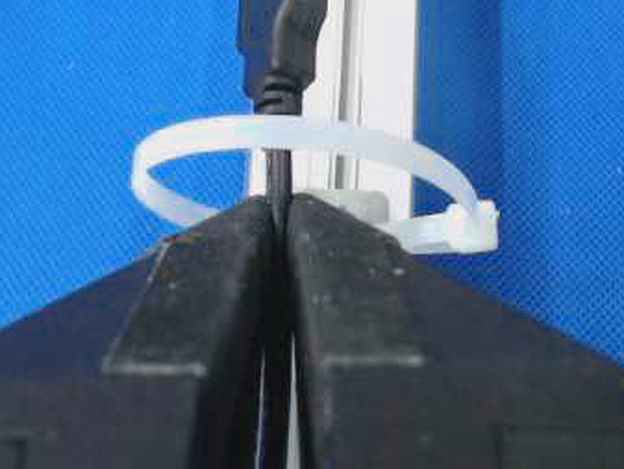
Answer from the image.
Pixel (558, 110) lies at roughly 25.0 centimeters from the camera.
Of pixel (76, 162) and pixel (489, 310), the one sitting further away is pixel (76, 162).
In terms of distance to the camera, between pixel (45, 202) and pixel (578, 384) the larger belongs to pixel (45, 202).
Pixel (350, 247) is at a depth of 12.9 centimeters.
Pixel (278, 97) lies at roughly 14.6 centimeters from the camera.
distance from pixel (558, 110) to pixel (350, 247) is roughly 13.2 centimeters
Between pixel (578, 384) and pixel (45, 202), the distance is 15.5 centimeters.
Pixel (76, 162) and pixel (489, 310) sit about 14.0 centimeters from each other.
